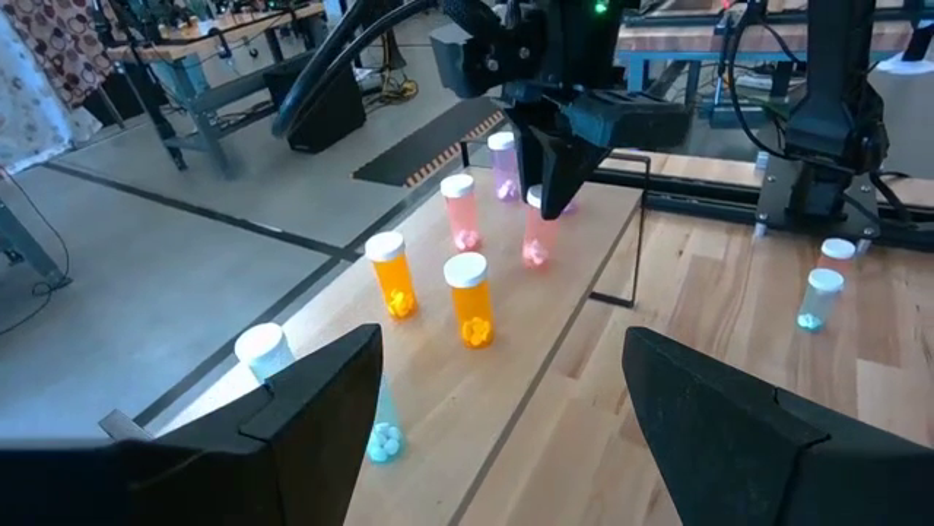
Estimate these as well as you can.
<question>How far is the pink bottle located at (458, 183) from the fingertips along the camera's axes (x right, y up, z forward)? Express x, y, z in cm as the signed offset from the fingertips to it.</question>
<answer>[-1.9, 8.7, 27.5]</answer>
